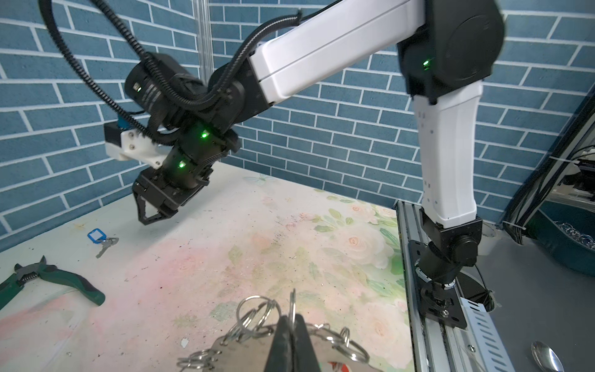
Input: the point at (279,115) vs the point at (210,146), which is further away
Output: The point at (279,115), I'd say.
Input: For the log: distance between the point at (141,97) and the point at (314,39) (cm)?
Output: Around 21.2 centimeters, point to point.
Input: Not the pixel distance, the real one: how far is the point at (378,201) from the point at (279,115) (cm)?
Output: 44.5 centimeters
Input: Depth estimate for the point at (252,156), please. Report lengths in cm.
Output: 83.3 centimeters from the camera.
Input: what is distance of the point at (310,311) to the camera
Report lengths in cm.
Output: 34.8 centimeters.
